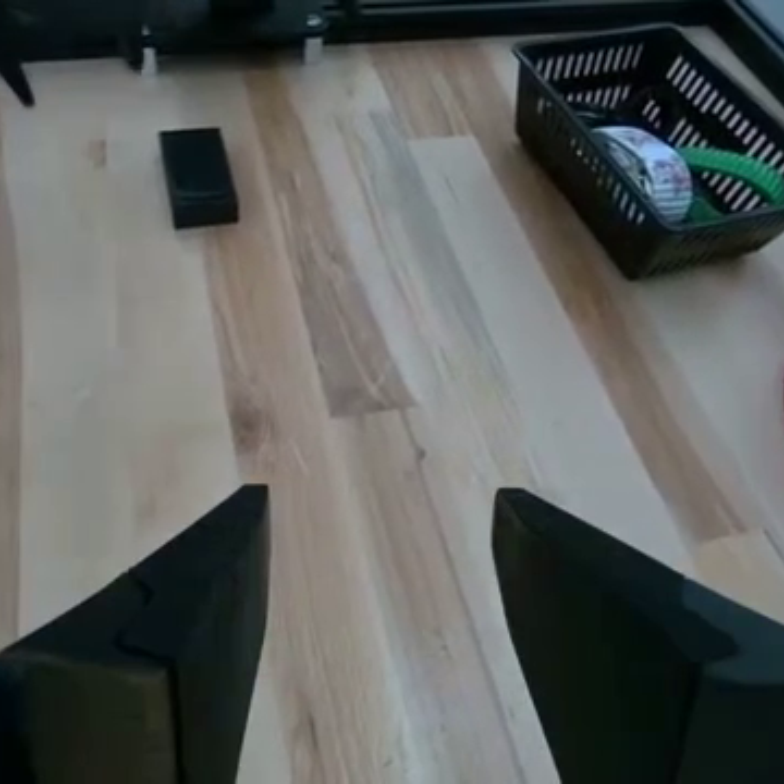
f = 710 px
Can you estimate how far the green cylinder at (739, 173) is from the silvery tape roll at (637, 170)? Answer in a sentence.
Measured in 3D, the distance from the silvery tape roll to the green cylinder is 6.3 cm.

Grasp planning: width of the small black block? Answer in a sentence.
To grasp the small black block, the gripper must open about 3.4 cm.

